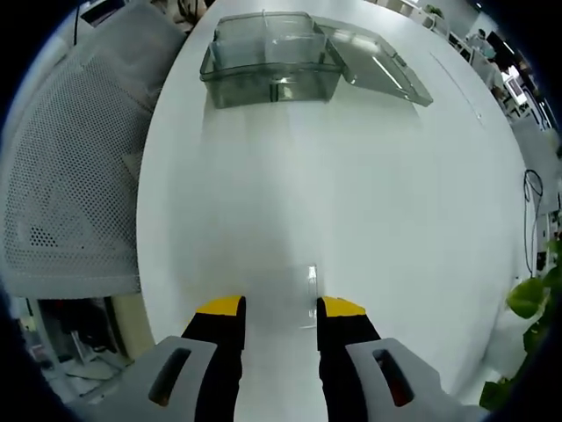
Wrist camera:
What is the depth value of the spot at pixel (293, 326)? 117 millimetres
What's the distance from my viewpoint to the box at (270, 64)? 101 millimetres
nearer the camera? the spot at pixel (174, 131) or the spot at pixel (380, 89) the spot at pixel (380, 89)
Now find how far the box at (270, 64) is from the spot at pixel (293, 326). 190 millimetres
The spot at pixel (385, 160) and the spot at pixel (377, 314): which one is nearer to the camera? the spot at pixel (377, 314)
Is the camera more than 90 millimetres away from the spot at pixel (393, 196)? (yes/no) yes
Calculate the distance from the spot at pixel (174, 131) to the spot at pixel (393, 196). 208 millimetres
